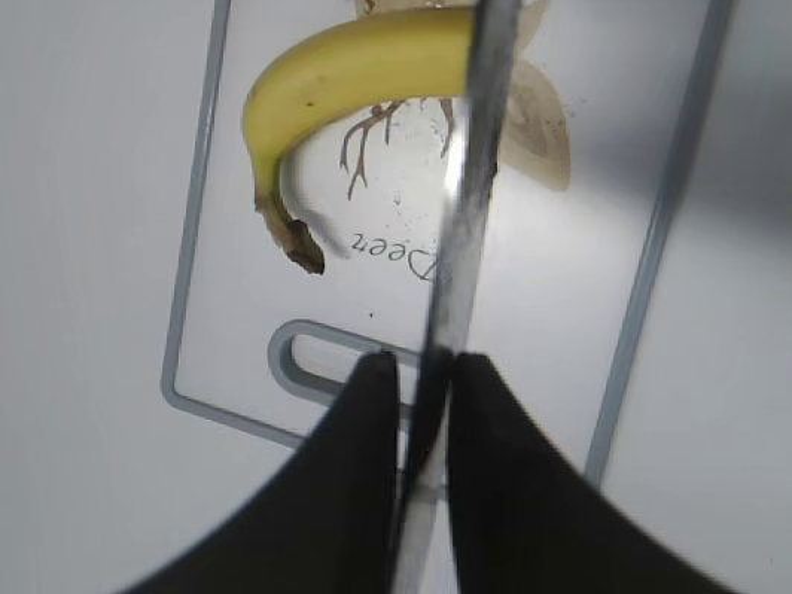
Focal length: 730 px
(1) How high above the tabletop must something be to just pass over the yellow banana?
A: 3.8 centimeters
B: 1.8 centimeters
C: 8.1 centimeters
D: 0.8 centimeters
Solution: A
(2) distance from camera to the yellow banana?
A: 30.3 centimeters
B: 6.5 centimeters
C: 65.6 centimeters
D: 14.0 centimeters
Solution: A
